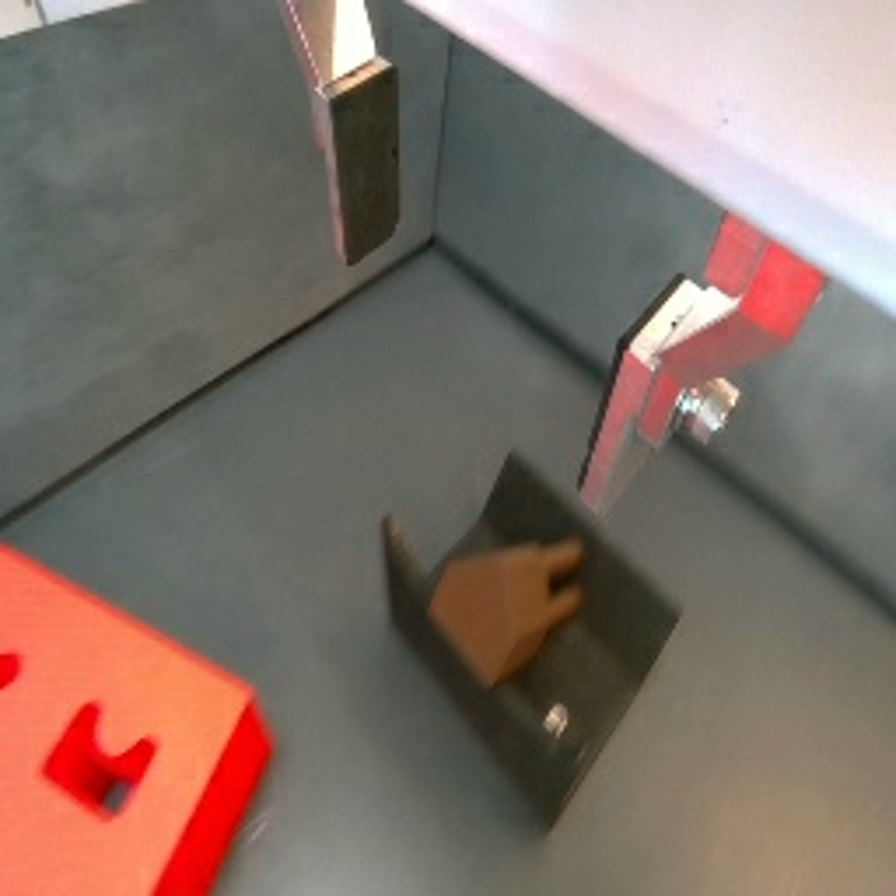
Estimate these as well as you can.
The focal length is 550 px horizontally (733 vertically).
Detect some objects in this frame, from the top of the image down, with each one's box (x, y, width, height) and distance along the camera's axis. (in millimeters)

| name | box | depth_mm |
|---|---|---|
| black metal bracket | [382, 455, 297, 371] | 279 |
| brown plastic part | [427, 539, 157, 147] | 232 |
| red plastic block | [0, 546, 273, 350] | 239 |

